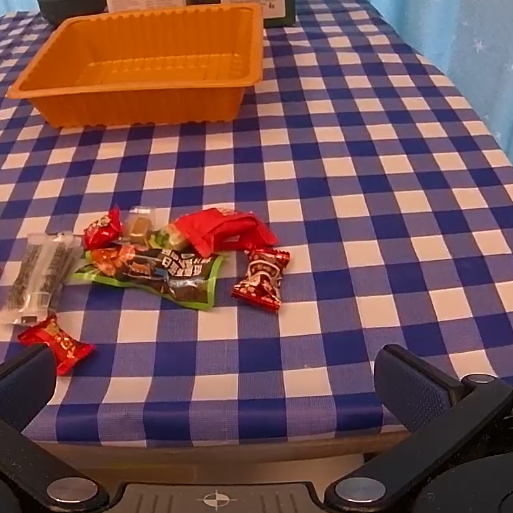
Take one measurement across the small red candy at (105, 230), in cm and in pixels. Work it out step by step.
Real span ≈ 3.9 cm
Endpoints: (84, 247), (120, 218)
Apparent span = sqrt((120 - 84)^2 + (247 - 218)^2) = 46 px
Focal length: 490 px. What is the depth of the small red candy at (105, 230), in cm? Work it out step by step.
Distance from the camera = focal length * real span / apparent span = 490 * 3.9 / 46 = 41.5 cm
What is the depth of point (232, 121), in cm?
52.4
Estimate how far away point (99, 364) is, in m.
0.33
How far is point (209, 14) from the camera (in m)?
0.60
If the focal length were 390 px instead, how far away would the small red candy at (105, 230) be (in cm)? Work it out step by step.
Distance from the camera = focal length * real span / apparent span = 390 * 3.9 / 46 = 33.1 cm
